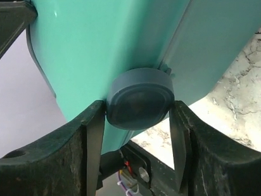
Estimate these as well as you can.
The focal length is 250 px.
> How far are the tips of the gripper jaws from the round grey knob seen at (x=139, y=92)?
0.019 meters
